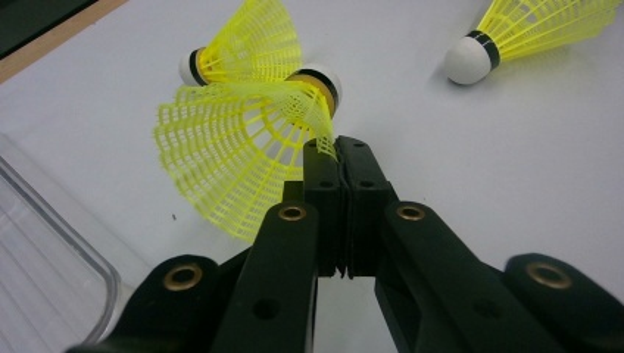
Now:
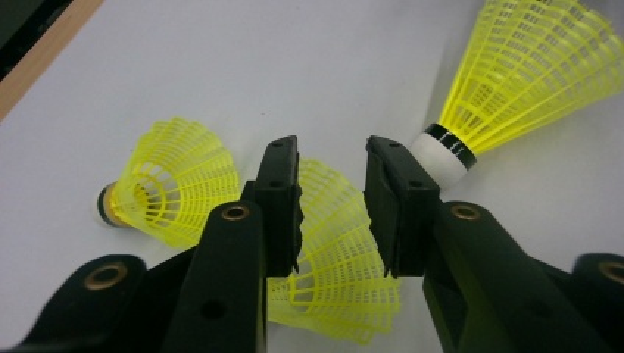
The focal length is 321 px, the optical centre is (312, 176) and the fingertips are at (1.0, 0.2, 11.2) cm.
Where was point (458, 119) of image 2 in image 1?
[495, 30]
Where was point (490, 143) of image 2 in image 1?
[515, 53]
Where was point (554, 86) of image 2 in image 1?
[570, 16]
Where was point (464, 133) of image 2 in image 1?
[497, 41]
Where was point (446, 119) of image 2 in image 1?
[486, 28]
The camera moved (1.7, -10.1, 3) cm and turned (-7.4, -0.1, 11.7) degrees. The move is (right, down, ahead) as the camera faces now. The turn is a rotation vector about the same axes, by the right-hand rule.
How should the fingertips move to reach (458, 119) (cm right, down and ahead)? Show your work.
Same point in image 1: (495, 30)
Lens distortion: small
With the camera's turn undone = (495, 30) rotated by (7.4, 0.1, -11.7) degrees = (470, -62)
Disparity in y = -62 − 119 = -181 px
Pixels from centre = -62 − 176 = -238 px
Depth = (focal length × move down − pixels from centre × move ahead) / disparity = (321 × (-10.1) − (-238) × 3) / (-181) = (-3242.1 − (-714)) / (-181) = -2528.1 / (-181) = 14.0 cm
Right of the camera = (x − centre x) × depth / focal length = (458 − 312) × 14.0 / 321 = 6.4 cm
Down from the camera = (y − centre y) × depth / focal length = (119 − 176) × 14.0 / 321 = -2.5 cm
Offset = (right, down, depth) − fingertips = (6.4, -2.5, 14.0) − (1.0, 0.2, 11.2) = (5.4, -2.7, 2.8) cm
Would closing now pinch that exact spot? no
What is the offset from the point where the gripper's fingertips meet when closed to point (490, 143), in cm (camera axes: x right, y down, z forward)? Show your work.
Same point in image 1: (515, 53)
Lens distortion: small
With the camera's turn undone = (515, 53) rotated by (7.4, 0.1, -11.7) degrees = (494, -40)
Disparity in y = -40 − 143 = -183 px
Pixels from centre = -40 − 176 = -216 px
Depth = (focal length × move down − pixels from centre × move ahead) / disparity = (321 × (-10.1) − (-216) × 3) / (-183) = (-3242.1 − (-648)) / (-183) = -2594.1 / (-183) = 14.2 cm
Right of the camera = (x − centre x) × depth / focal length = (490 − 312) × 14.2 / 321 = 7.9 cm
Down from the camera = (y − centre y) × depth / focal length = (143 − 176) × 14.2 / 321 = -1.5 cm
Offset = (right, down, depth) − fingertips = (7.9, -1.5, 14.2) − (1.0, 0.2, 11.2) = (6.9, -1.7, 3.0) cm
Would closing now pinch that exact spot? no
